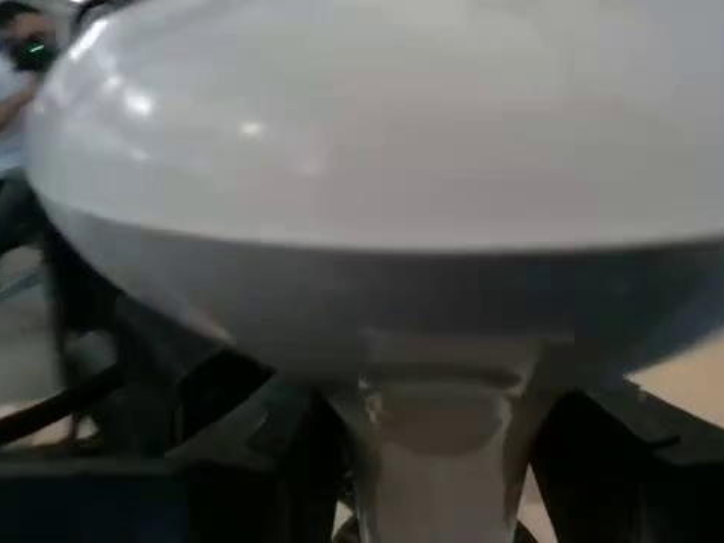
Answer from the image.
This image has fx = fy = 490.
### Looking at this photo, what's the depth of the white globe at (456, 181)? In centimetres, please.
About 4.7 cm.

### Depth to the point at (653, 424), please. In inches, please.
About 2.5 in.

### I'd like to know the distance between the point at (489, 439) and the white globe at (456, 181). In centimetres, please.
About 4.1 cm.

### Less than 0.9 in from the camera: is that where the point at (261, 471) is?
No.

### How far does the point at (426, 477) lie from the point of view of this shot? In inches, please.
About 2.9 in.

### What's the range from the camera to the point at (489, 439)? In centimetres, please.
About 6.9 cm.

